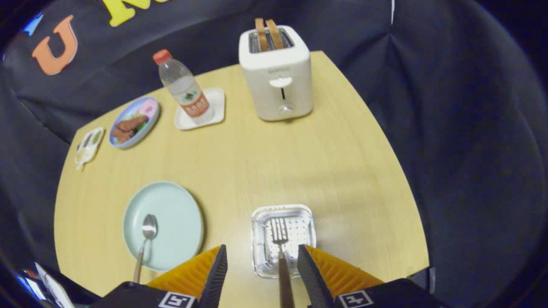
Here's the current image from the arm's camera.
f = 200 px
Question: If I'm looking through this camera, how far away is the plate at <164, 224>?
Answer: It's about 12.5 inches away.

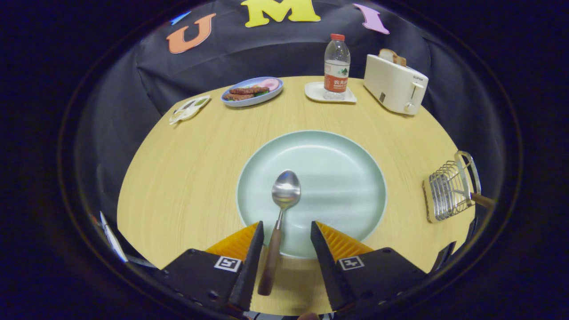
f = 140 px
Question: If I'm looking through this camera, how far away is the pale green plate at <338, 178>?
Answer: It's about 7.8 inches away.

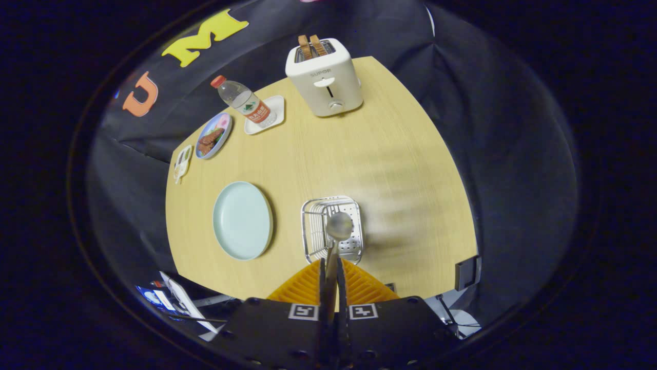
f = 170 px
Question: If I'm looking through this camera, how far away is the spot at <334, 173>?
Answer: It's about 12.7 inches away.

